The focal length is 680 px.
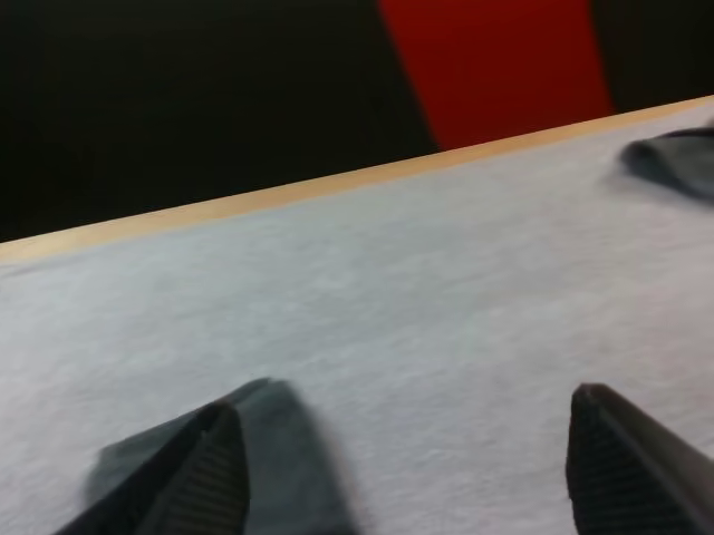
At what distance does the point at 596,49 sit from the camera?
108.5 centimetres

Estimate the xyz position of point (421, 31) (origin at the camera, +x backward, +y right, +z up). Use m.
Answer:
(-1.003, 0.073, 0.364)

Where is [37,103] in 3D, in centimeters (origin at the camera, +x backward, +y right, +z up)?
(-93.5, -45.6, 24.1)

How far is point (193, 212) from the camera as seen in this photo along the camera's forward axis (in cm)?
74.4

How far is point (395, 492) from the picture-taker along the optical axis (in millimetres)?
443

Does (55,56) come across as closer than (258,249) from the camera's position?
No

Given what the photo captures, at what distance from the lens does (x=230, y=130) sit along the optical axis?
3.338ft

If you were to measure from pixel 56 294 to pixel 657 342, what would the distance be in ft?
1.746

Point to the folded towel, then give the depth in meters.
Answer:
(285, 456), 0.443 meters

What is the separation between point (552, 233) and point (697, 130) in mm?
199

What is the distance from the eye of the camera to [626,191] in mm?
707

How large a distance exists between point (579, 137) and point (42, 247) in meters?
0.608

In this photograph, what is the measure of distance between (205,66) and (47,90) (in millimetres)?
214

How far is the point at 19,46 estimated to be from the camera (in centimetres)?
88.6

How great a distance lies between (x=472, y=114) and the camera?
1.110m

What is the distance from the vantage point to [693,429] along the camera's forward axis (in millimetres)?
463

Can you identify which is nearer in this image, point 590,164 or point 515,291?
point 515,291
